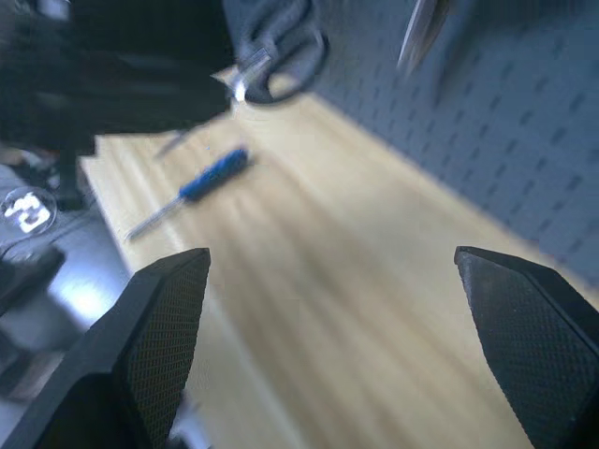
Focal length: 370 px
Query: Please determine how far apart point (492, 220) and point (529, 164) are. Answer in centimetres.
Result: Approximately 6.7 cm
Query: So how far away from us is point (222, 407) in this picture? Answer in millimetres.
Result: Approximately 256 mm
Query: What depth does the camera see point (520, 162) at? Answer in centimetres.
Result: Approximately 25.9 cm
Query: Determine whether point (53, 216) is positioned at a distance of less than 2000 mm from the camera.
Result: Yes
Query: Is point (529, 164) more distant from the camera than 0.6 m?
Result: No
